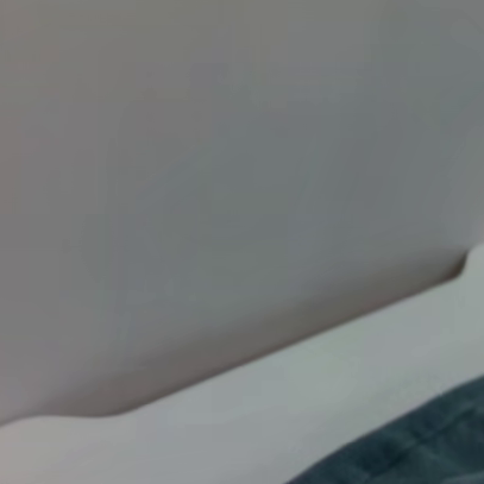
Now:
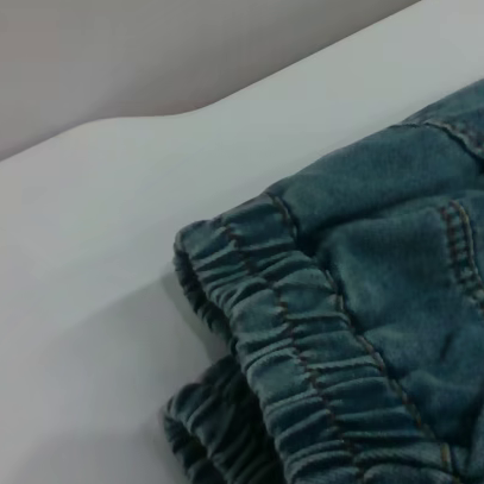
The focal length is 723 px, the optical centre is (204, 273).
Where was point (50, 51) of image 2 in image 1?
[5, 361]
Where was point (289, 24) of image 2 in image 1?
[193, 347]
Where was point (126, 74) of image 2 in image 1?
[61, 378]
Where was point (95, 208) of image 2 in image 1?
out of view
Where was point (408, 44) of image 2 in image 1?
[282, 373]
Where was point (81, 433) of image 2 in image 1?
out of view
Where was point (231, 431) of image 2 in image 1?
out of view
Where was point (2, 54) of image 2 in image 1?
out of view
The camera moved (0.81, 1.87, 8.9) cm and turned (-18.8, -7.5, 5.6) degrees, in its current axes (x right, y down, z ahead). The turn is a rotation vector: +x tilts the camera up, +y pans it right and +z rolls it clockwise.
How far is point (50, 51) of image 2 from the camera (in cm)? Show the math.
In image 1: (5, 361)
Lens distortion: small
Without the rotation = (5, 361) rotated by (18.8, 7.5, -5.6) degrees = (101, 136)
Parallax in y = 136 - 51 = 85 px
Pixels from centre = 136 - 273 = -137 px
Depth = (focal length * move down - pixels from centre * move ahead) / parallax = (723 * 1.87 - (-137) * 8.9) / 85 = (1352.01 - (-1219.3)) / 85 = 2571.31 / 85 = 30.3 cm
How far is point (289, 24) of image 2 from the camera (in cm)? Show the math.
In image 1: (193, 347)
Lens distortion: small
Without the rotation = (193, 347) rotated by (18.8, 7.5, -5.6) degrees = (285, 102)
Parallax in y = 102 - 24 = 78 px
Pixels from centre = 102 - 273 = -171 px
Depth = (focal length * move down - pixels from centre * move ahead) / parallax = (723 * 1.87 - (-171) * 8.9) / 78 = (1352.01 - (-1521.9)) / 78 = 2873.91 / 78 = 36.8 cm
